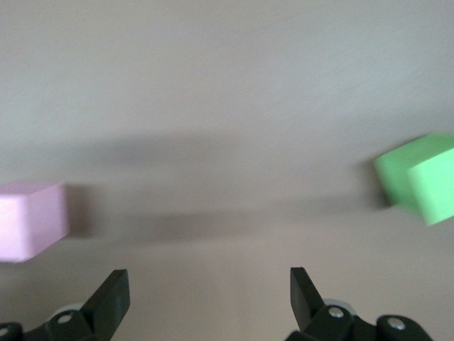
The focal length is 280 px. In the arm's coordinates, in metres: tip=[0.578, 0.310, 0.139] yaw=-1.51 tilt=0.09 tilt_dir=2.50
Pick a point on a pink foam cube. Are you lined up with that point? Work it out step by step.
Pink foam cube: pixel (32, 219)
Going straight down, the gripper lands at: (224, 202)
Offset right in the image: about -0.187 m
Offset up in the image: about -0.003 m
Image right, in the arm's axes = (cos(yaw), sin(yaw)) = (cos(-1.51), sin(-1.51)) = (0.061, -0.998)
Image up, in the arm's axes = (-sin(yaw), cos(yaw)) = (0.998, 0.061)
Move = offset right * image right + offset up * image up = -0.187 * (0.061, -0.998) + (-0.003) * (0.998, 0.061) = (-0.014, 0.186) m
Target = tip + move = (0.578, 0.310) + (-0.014, 0.186) = (0.564, 0.496) m
Distance to move = sqrt((-0.014)^2 + 0.186^2) = 0.187 m
Lined up (within 0.02 m)? 0.187 >= 0.02, so no
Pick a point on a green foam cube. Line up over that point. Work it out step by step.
Green foam cube: pixel (418, 178)
Going straight down, the gripper lands at: (224, 202)
Offset right in the image: about 0.171 m
Offset up in the image: about 0.037 m
Image right, in the arm's axes = (cos(yaw), sin(yaw)) = (cos(-1.51), sin(-1.51)) = (0.061, -0.998)
Image up, in the arm's axes = (-sin(yaw), cos(yaw)) = (0.998, 0.061)
Move = offset right * image right + offset up * image up = 0.171 * (0.061, -0.998) + 0.037 * (0.998, 0.061) = (0.047, -0.168) m
Target = tip + move = (0.578, 0.310) + (0.047, -0.168) = (0.625, 0.142) m
Distance to move = sqrt(0.047^2 + (-0.168)^2) = 0.174 m
Lined up before the move (within 0.02 m)? 0.174 >= 0.02, so no
